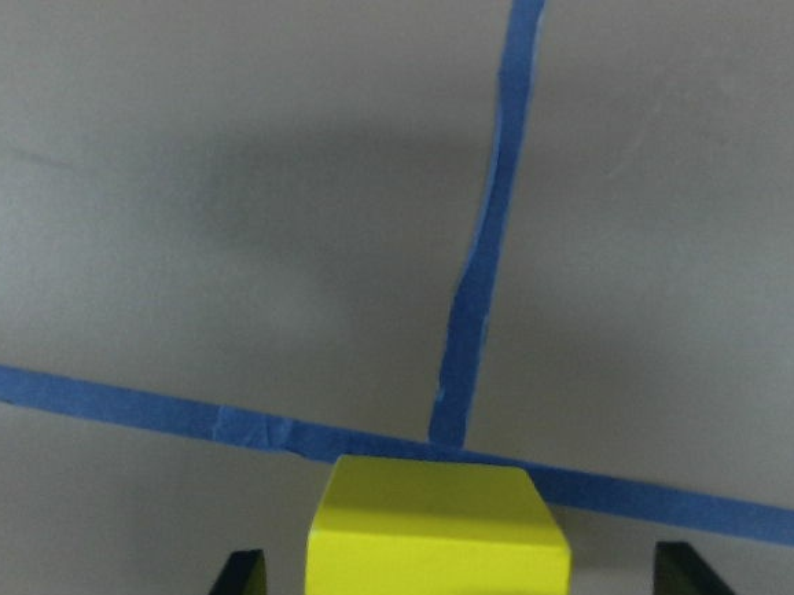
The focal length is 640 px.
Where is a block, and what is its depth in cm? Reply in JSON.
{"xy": [440, 559], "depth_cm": 12.3}
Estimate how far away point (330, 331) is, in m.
0.169
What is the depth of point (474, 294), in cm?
16.8
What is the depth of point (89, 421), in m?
0.170
